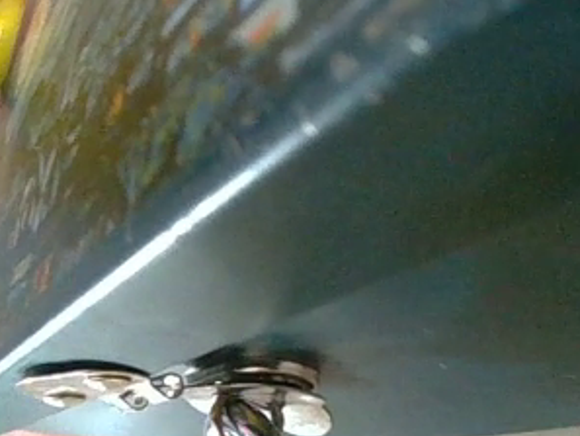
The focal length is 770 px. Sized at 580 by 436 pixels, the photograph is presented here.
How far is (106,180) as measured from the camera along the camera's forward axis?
0.069m

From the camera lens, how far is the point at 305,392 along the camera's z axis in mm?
87

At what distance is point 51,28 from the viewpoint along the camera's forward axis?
0.112 meters

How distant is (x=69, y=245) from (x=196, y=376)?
22 mm

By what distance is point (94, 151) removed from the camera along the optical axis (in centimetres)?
7.5

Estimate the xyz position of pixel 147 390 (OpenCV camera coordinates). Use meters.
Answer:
(-0.016, 0.020, 0.088)

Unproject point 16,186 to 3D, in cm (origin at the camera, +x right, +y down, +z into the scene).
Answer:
(-3.8, -0.4, 10.6)

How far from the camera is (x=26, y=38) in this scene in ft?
0.436

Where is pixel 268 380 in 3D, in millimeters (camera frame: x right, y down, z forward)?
(-2, 18, 86)

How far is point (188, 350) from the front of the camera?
7.8 centimetres

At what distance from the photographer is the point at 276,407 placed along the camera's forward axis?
89mm

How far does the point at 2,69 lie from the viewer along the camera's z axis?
145mm

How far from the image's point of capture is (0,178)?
12.1 cm
